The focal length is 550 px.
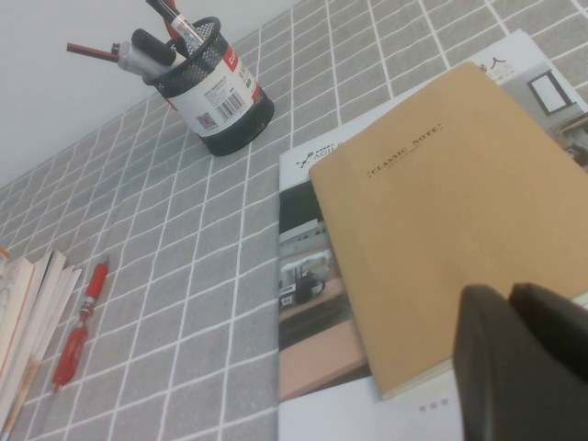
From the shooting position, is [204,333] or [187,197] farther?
[187,197]

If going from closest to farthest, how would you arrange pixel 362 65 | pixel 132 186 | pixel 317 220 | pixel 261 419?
pixel 261 419, pixel 317 220, pixel 362 65, pixel 132 186

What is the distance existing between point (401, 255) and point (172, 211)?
0.287 meters

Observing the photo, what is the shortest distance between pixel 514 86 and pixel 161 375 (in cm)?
31.3

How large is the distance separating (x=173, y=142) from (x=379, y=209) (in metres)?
0.357

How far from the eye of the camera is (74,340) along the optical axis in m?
0.470

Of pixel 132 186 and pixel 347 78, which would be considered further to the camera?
pixel 132 186

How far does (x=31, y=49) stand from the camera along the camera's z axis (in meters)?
0.719

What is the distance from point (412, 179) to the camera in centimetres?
35.0

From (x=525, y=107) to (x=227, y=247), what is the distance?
238 mm

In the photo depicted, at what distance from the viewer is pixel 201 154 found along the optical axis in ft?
1.908

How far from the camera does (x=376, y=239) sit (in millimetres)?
336

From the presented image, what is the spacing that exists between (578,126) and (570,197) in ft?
0.222

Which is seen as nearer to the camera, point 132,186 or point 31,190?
point 132,186

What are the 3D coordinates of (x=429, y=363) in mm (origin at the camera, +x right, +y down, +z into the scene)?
(67, 64, 262)

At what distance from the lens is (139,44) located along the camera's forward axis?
0.475 m

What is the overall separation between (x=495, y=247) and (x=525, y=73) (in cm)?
16.0

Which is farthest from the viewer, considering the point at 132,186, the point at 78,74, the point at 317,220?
the point at 78,74

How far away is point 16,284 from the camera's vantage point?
554 mm

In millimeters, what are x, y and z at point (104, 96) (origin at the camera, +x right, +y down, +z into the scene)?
(-254, -182, 778)

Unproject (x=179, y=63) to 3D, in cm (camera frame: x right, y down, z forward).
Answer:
(-9.2, -14.0, 48.0)

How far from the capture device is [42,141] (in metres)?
0.826

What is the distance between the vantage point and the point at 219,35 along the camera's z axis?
19.60 inches
